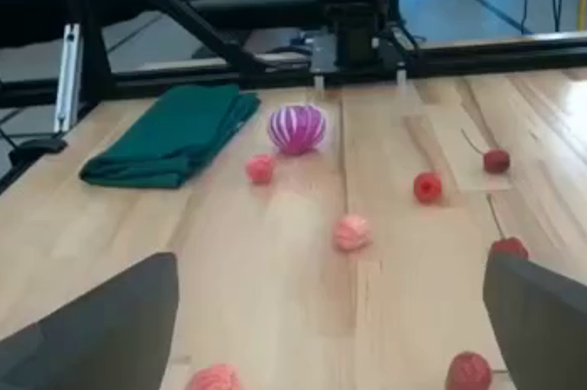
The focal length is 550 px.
In a re-render with exponential distance fog, which would show stronger contrast, the red berry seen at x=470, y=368 or the purple-striped ball?
the red berry
If the gripper shifted slightly left, as seen from its camera, would its distance to the red berry become smaller or larger?
larger
In a copy of this image mirrored left-to-right, is the purple-striped ball to the right or left of the red berry?
right
In top-left-origin pixel coordinates, is the y of the red berry minus the y of the purple-striped ball negative or positive?
positive
